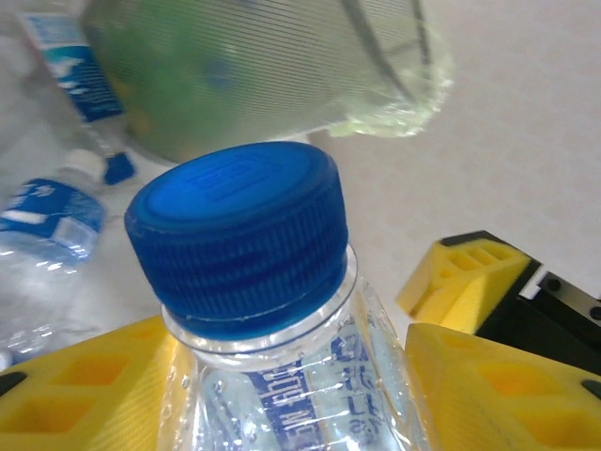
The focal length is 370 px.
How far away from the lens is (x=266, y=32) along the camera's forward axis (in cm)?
25.1

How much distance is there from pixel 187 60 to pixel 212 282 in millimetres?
276

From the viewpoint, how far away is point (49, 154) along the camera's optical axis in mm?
324

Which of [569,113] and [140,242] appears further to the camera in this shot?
[569,113]

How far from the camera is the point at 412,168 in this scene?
26.74 inches

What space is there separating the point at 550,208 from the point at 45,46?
0.660 m

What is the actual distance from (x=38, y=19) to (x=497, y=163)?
0.620 metres

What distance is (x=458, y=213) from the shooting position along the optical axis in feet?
2.088

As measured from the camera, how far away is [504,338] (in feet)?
0.577

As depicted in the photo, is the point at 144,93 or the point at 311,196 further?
the point at 144,93

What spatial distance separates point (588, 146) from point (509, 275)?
52.4cm

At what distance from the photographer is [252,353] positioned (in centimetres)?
6.7

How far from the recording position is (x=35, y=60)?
0.289 meters

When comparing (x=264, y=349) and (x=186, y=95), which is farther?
(x=186, y=95)

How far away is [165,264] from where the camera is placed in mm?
63

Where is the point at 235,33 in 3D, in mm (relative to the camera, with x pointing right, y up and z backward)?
(-46, 135, -260)

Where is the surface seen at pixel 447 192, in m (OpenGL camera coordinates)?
(0.261, 0.056, -0.646)
